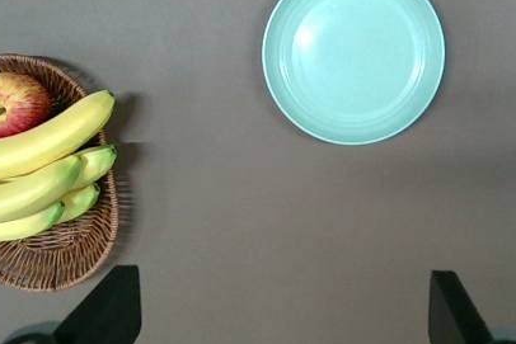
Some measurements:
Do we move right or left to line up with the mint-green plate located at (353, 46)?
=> Right
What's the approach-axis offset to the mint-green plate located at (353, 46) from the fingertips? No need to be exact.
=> 40 cm
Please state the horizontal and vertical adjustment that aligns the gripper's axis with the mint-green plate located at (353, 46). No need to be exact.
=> 5 cm to the right / 10 cm up
